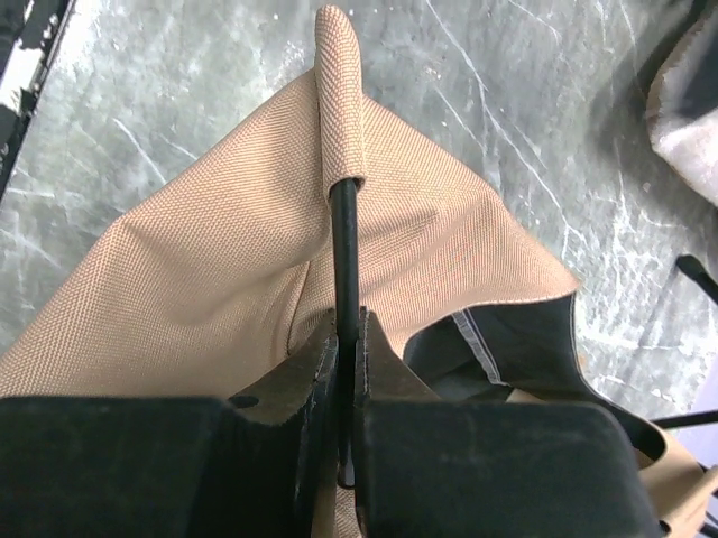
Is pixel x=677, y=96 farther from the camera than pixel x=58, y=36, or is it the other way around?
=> Pixel x=677, y=96
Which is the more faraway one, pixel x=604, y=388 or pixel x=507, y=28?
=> Pixel x=604, y=388
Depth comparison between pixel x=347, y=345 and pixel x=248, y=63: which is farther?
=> Pixel x=248, y=63
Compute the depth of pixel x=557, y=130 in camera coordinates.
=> 339 millimetres
